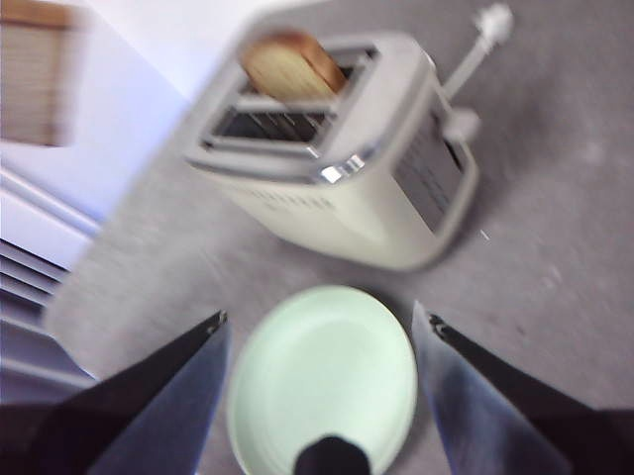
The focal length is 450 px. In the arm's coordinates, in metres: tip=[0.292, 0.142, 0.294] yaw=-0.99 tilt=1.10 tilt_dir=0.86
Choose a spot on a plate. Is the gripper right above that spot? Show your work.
Plate: at (327, 376)
Where the gripper would land: below the picture
Gap right in the picture ≈ -0.136 m
Gap up in the picture ≈ 0.095 m
Picture right, in the arm's axes = (cos(yaw), sin(yaw)) = (cos(-0.99), sin(-0.99)) = (0.549, -0.836)
Picture up, in the arm's axes = (-sin(yaw), cos(yaw)) = (0.836, 0.549)
Move = gap right × picture right + gap up × picture up = -0.136 × (0.549, -0.836) + 0.095 × (0.836, 0.549) = (0.005, 0.166) m
Target = tip + move = (0.292, 0.142) + (0.005, 0.166) = (0.297, 0.308) m
Distance to move = √(0.005² + 0.166²) = 0.166 m
Lined up (within 0.02 m)? 0.166 ≥ 0.02, so no
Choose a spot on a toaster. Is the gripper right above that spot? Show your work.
Toaster: at (338, 149)
Where the gripper would land: below the picture
Gap right in the picture ≈ -0.038 m
Gap up in the picture ≈ 0.194 m
Picture right, in the arm's axes = (cos(yaw), sin(yaw)) = (cos(-0.99), sin(-0.99)) = (0.549, -0.836)
Picture up, in the arm's axes = (-sin(yaw), cos(yaw)) = (0.836, 0.549)
Move = gap right × picture right + gap up × picture up = -0.038 × (0.549, -0.836) + 0.194 × (0.836, 0.549) = (0.141, 0.138) m
Target = tip + move = (0.292, 0.142) + (0.141, 0.138) = (0.433, 0.280) m
Distance to move = √(0.141² + 0.138²) = 0.197 m
Lined up (within 0.02 m)? 0.197 ≥ 0.02, so no
